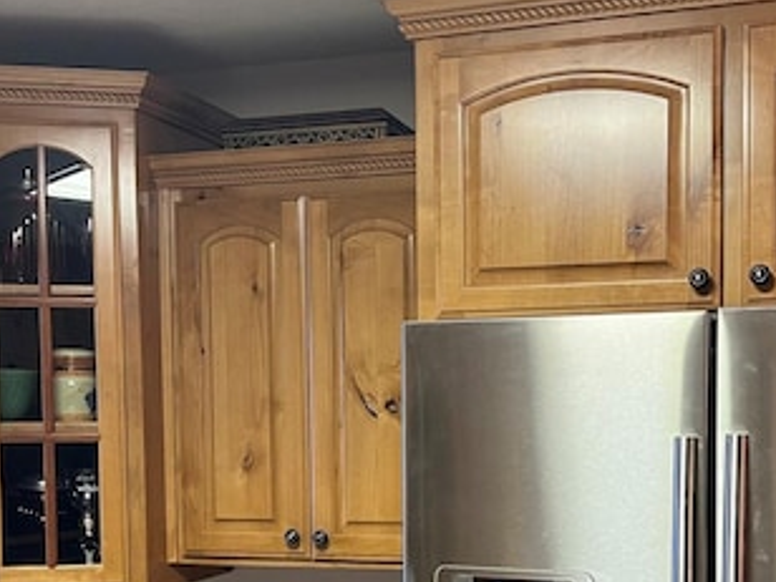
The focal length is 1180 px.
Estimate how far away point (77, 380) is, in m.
2.389
